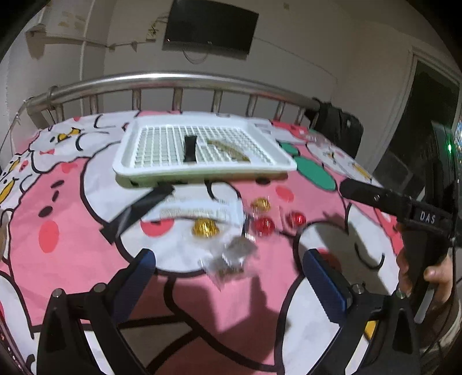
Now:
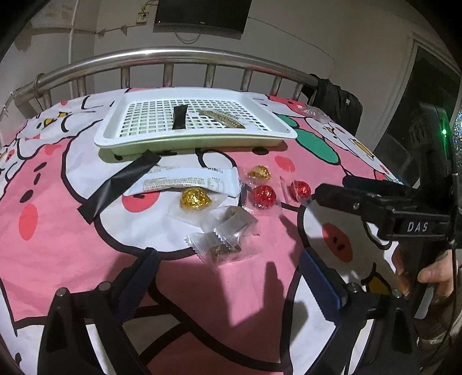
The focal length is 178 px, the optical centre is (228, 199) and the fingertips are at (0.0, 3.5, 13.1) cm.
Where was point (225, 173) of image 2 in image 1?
[232, 206]
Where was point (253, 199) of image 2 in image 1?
[255, 228]
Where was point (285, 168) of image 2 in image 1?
[284, 198]
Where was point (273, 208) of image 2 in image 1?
[272, 235]
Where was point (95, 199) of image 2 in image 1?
[116, 223]
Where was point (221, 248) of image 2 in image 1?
[227, 270]
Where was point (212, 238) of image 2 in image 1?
[220, 261]
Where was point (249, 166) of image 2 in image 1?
[252, 197]
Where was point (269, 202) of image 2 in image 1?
[269, 231]
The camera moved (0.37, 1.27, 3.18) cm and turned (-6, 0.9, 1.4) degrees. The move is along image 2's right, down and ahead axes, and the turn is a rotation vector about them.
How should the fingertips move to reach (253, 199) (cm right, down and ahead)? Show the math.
Match in image 1: (255, 228)
Lens distortion: small
With the camera's turn undone = (255, 228) rotated by (6, -0.9, -1.4) degrees = (252, 208)
Disparity in y = 208 - 199 = 9 px, too small to triangulate
Depth ≈ 18.9 cm
Right of the camera = (x - centre x) × depth / focal length = (253 - 228) × 18.9 / 178 = 2.7 cm
Down from the camera = (y - centre y) × depth / focal length = (199 - 199) × 18.9 / 178 = 0.0 cm
From the fingertips = (right, down, depth) - fingertips = (2.7, 0.0, 18.9) - (0.0, 3.5, 13.1) = (2.7, -3.5, 5.8) cm
Would the fingertips close on that exact spot? no
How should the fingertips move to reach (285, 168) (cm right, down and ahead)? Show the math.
Match in image 1: (284, 198)
Lens distortion: too large to triangulate
Depth ≈ 25.8 cm
Right of the camera ≈ 8.6 cm
Down from the camera ≈ -4.6 cm
From the fingertips = (right, down, depth) - fingertips = (8.6, -4.6, 25.8) - (0.0, 3.5, 13.1) = (8.6, -8.1, 12.7) cm
Would the fingertips close on that exact spot? no
